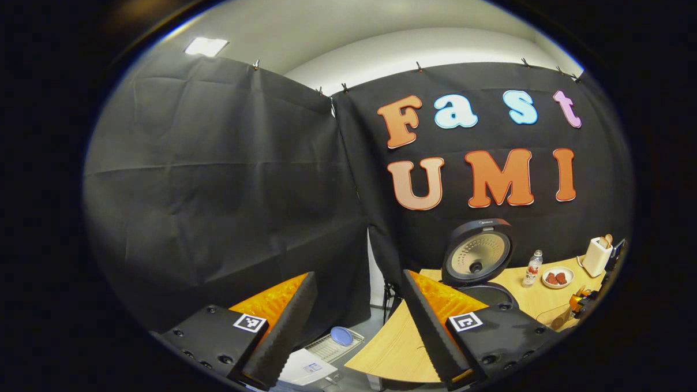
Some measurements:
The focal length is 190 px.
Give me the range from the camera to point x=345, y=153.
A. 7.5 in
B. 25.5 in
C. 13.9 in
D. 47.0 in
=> D. 47.0 in
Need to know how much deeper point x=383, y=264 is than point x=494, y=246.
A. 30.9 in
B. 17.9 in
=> A. 30.9 in
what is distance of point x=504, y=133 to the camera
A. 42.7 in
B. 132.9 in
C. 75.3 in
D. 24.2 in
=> D. 24.2 in
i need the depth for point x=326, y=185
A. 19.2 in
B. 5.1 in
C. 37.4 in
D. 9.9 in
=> C. 37.4 in
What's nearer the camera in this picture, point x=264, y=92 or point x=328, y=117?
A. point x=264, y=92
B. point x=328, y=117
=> A. point x=264, y=92
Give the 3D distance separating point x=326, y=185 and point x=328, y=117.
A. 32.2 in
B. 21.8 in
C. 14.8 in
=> B. 21.8 in
